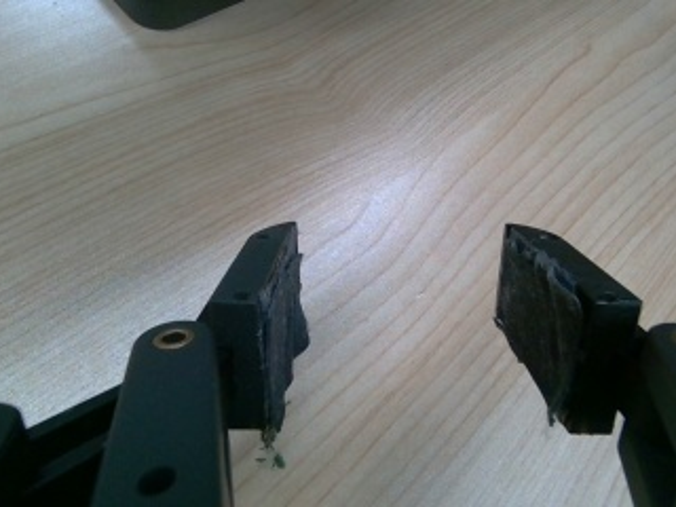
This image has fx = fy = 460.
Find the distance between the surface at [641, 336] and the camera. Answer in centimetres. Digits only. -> 7.0
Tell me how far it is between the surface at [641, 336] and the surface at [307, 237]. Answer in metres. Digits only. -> 0.099
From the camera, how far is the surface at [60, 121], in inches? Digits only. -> 5.8
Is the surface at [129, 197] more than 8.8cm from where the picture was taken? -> yes
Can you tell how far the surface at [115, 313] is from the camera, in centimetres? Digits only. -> 12.7
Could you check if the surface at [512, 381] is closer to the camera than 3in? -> no
